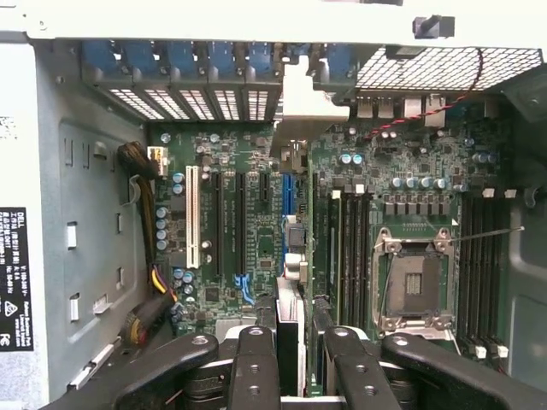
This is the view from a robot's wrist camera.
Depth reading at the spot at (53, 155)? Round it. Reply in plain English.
That's 16 centimeters.
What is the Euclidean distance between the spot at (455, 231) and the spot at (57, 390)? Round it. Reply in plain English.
The distance is about 32 centimeters.
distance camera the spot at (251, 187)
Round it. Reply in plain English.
29 centimeters from the camera.
